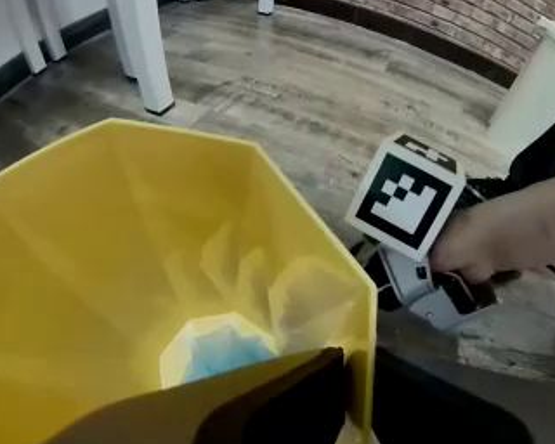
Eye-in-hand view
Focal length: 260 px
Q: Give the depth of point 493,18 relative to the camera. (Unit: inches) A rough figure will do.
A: 29
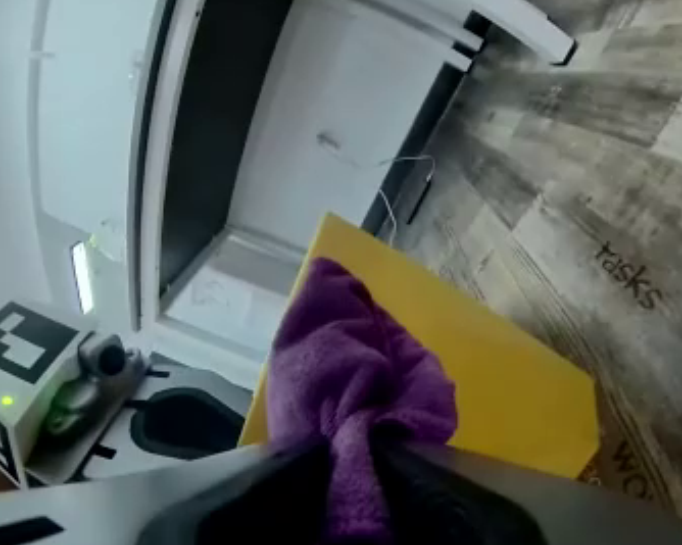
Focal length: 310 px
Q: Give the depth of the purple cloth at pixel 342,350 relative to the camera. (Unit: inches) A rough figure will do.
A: 5
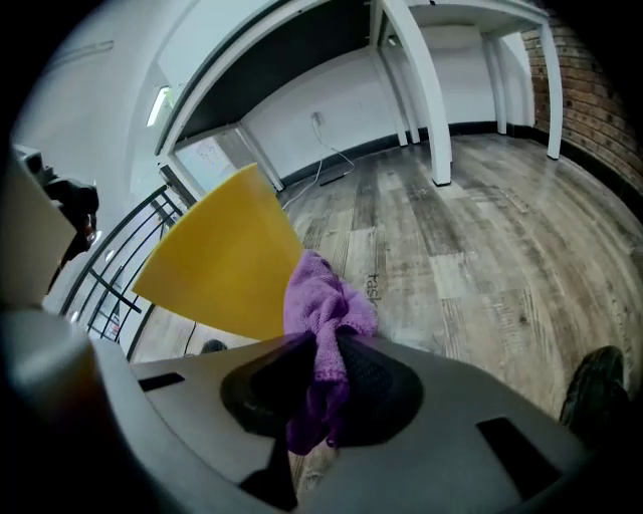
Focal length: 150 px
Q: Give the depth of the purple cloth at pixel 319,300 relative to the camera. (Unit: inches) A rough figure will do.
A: 5
